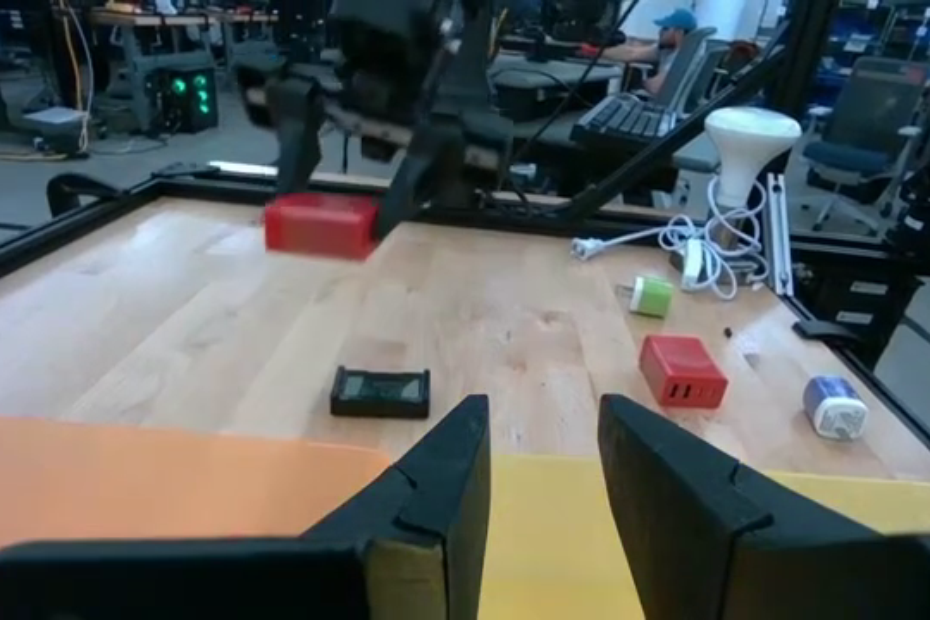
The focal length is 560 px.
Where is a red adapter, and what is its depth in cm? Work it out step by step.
Pixel: (686, 381)
Endpoints: (643, 372), (720, 372)
Apparent span = 720 − 643 = 77 px
True span ≈ 5.4 cm
Distance from the camera = focal length × true span ÷ apparent span = 560 × 5.4 ÷ 77 = 39.3 cm
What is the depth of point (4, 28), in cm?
376.6
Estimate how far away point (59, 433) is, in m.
0.239
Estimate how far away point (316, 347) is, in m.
0.419
